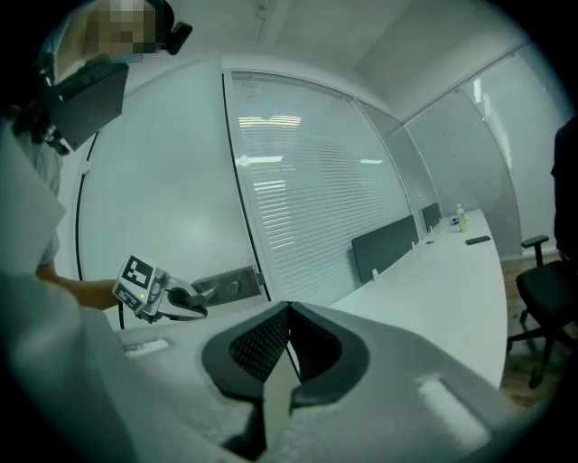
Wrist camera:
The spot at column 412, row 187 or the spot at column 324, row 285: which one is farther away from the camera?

The spot at column 412, row 187

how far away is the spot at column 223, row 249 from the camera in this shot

About 0.462 metres

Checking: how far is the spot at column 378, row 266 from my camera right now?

About 0.652 metres

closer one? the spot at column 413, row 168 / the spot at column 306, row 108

The spot at column 306, row 108

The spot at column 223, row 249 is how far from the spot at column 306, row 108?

About 1.015 metres

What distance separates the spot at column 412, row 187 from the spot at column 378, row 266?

About 1.002 metres

